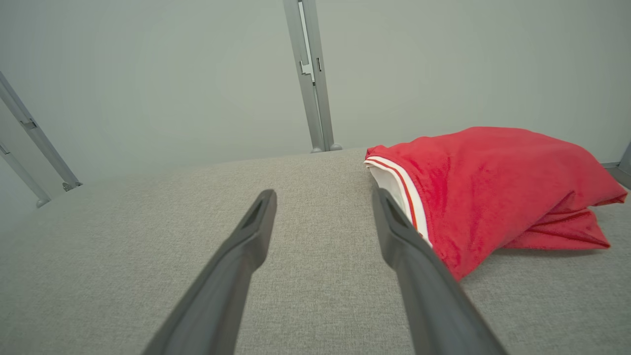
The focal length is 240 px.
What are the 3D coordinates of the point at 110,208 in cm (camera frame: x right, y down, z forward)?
(-34.8, 5.6, 40.2)

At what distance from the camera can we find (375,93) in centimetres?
67.3

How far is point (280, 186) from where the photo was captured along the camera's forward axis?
1.192 ft

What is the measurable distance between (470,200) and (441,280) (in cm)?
17.6

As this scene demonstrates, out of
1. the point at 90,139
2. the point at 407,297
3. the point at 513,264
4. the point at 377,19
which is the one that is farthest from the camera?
the point at 90,139

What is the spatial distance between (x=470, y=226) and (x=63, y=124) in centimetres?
116.7

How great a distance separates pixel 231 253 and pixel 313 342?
15.2 cm

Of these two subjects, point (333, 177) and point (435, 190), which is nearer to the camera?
point (435, 190)

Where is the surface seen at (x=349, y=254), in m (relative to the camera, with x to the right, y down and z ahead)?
(0.033, 0.078, 0.239)

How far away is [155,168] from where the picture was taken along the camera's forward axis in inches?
33.51

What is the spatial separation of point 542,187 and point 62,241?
600 millimetres

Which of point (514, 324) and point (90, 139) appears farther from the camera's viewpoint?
point (90, 139)

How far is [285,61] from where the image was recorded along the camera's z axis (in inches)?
25.49

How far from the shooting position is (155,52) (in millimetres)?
652

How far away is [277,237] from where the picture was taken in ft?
0.896

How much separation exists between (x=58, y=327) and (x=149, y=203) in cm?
19.5

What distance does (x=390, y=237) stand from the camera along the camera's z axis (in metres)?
0.084

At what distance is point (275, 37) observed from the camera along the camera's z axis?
2.026 ft

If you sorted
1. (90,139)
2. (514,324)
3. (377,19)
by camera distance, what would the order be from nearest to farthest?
(514,324) < (377,19) < (90,139)

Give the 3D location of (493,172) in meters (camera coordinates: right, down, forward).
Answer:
(0.167, -0.003, 0.225)

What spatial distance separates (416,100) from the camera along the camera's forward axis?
0.674 meters

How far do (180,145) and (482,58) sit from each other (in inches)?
36.16

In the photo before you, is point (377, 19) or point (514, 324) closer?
point (514, 324)
